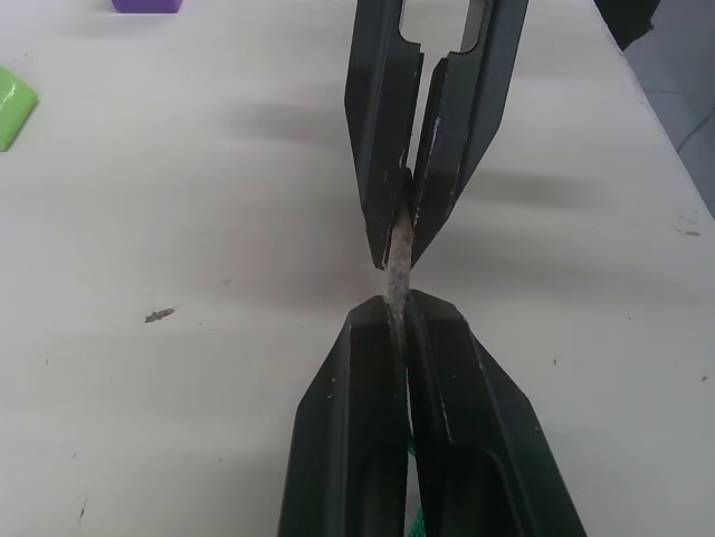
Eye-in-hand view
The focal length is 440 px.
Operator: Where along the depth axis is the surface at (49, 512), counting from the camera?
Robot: I'd estimate 3.4 in.
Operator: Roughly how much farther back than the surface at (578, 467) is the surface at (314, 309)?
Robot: Depth difference is 0.8 in.
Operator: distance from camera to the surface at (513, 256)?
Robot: Roughly 5.0 in.
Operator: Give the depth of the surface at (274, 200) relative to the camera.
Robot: Looks like 5.4 in.
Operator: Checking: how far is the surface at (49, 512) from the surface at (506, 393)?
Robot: Around 3.6 in, point to point.
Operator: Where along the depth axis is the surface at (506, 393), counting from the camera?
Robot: Roughly 2.6 in.
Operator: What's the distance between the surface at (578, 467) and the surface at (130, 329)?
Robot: 4.3 in
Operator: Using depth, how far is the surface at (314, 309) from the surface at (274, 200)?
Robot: I get 1.6 in.
